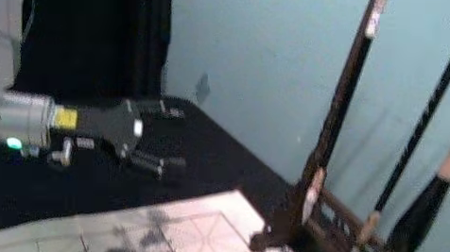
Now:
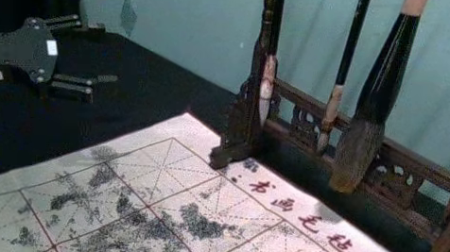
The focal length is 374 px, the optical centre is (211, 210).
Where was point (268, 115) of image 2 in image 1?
[310, 215]
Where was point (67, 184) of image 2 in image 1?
[121, 239]
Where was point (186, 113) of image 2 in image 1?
[237, 191]
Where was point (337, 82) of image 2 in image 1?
[375, 208]
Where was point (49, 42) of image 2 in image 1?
[136, 123]
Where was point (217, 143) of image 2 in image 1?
[260, 228]
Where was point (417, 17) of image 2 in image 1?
[449, 182]
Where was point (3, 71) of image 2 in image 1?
[95, 140]
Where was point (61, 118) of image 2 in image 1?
[128, 174]
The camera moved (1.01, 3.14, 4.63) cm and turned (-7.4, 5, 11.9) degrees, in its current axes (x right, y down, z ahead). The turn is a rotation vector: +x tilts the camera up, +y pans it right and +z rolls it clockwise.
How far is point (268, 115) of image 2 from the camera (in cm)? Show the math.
In image 1: (310, 215)
Lens distortion: small
Without the rotation = (310, 215) rotated by (7.4, -5, -11.9) degrees = (271, 150)
Parallax in y = 150 - 115 = 35 px
Pixels from centre = 150 - 210 = -60 px
Depth = (focal length · move down - pixels from centre · move ahead) / parallax = (374 · 3.14 - (-60) · 4.63) / 35 = (1174.36 - (-277.8)) / 35 = 1452.16 / 35 = 41.5 cm
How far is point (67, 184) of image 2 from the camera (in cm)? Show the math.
In image 1: (121, 239)
Lens distortion: small
Without the rotation = (121, 239) rotated by (7.4, -5, -11.9) degrees = (89, 213)
Parallax in y = 213 - 184 = 29 px
Pixels from centre = 213 - 210 = 3 px
Depth = (focal length · move down - pixels from centre · move ahead) / parallax = (374 · 3.14 - 3 · 4.63) / 29 = (1174.36 - 13.89) / 29 = 1160.47 / 29 = 40.0 cm
